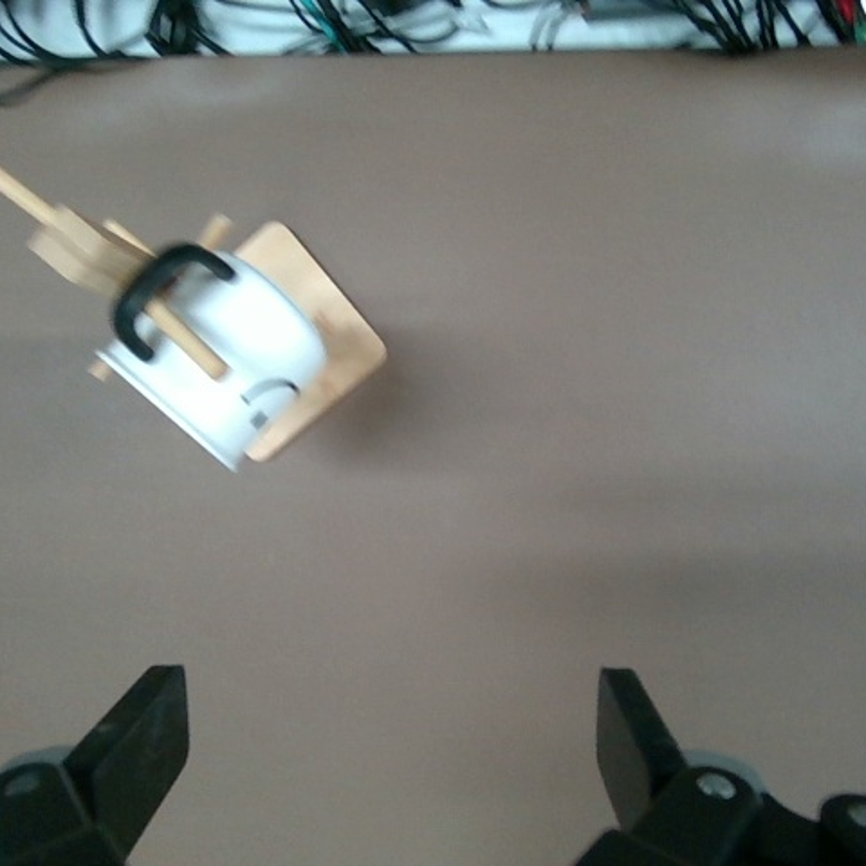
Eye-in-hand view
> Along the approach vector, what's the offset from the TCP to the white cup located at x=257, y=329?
20cm
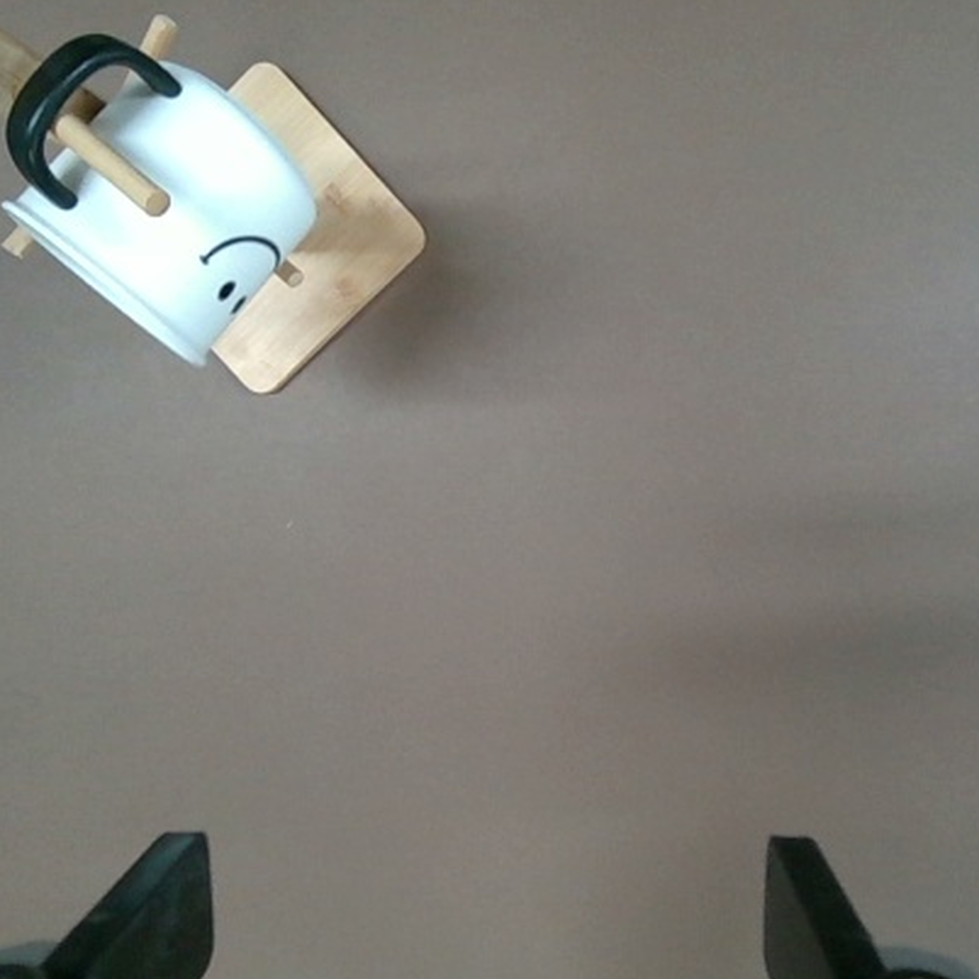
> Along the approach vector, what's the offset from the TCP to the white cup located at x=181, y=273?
21cm
